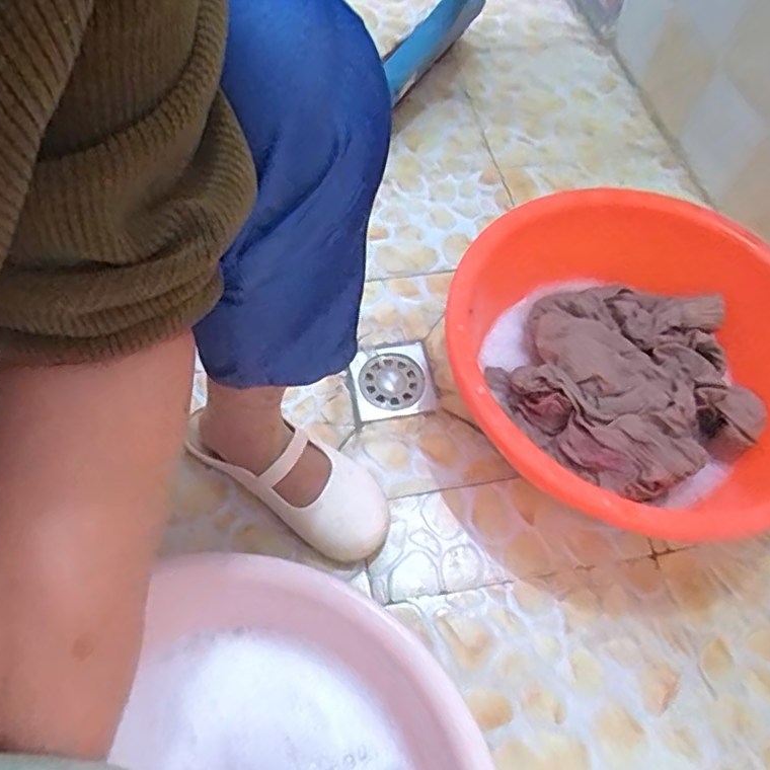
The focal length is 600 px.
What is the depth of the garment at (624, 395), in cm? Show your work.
Edge pixels: (493, 397), (758, 397)
Physical size ≈ 30.7 cm
Size in pixels = 758 − 493 = 265 px
Depth = focal length × physical size / size in pixels = 600 × 30.7 / 265 = 69.5 cm
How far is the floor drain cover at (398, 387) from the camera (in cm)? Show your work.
Edge pixels: (349, 390), (431, 374)
Physical size ≈ 10.2 cm
Size in pixels = √((431 − 349)² + (390 − 374)²) = 84 px
Depth = focal length × physical size / size in pixels = 600 × 10.2 / 84 = 72.9 cm
